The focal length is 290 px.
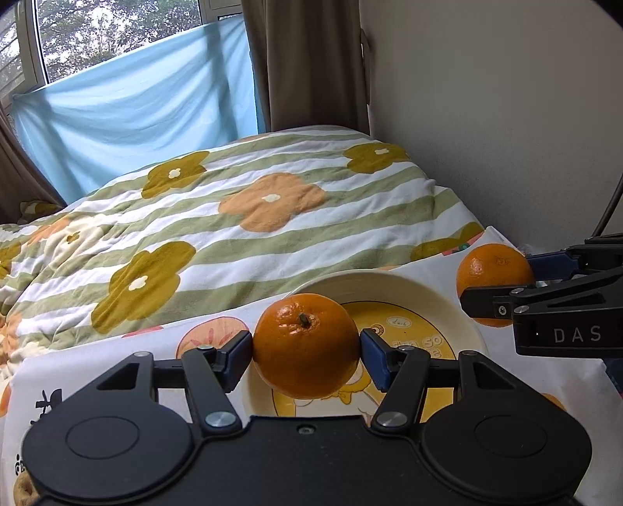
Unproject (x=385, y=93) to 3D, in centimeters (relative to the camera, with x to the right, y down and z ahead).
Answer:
(34.3, -76.7, 106.1)

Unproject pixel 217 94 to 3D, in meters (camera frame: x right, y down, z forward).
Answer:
(-0.434, -0.858, 1.188)

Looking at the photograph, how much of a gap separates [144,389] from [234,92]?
1494mm

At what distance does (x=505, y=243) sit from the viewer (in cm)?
29.5

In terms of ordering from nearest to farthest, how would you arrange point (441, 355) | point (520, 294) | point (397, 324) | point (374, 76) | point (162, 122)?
point (520, 294)
point (441, 355)
point (397, 324)
point (374, 76)
point (162, 122)

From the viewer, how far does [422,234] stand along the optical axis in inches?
24.28

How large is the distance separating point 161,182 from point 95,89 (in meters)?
0.719

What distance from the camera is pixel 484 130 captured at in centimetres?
67.5

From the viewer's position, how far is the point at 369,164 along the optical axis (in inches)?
33.74

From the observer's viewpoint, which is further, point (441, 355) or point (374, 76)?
point (374, 76)

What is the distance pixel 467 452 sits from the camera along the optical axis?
0.147ft

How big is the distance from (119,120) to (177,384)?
151.4 cm

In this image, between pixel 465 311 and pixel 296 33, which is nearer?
pixel 465 311

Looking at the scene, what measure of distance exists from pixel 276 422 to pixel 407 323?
223mm

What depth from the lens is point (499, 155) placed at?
0.660m

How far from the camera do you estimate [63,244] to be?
0.735m

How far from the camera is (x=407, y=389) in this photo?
7.4 centimetres

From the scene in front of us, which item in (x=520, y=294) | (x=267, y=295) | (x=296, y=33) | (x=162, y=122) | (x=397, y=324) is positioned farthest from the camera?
(x=162, y=122)

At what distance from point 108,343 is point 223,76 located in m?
1.343

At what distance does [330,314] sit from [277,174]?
79.4 cm

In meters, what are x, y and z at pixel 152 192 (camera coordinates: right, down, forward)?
(-0.546, -0.274, 0.905)

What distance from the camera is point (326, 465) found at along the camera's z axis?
0.048m

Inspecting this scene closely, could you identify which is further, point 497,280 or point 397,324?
point 397,324
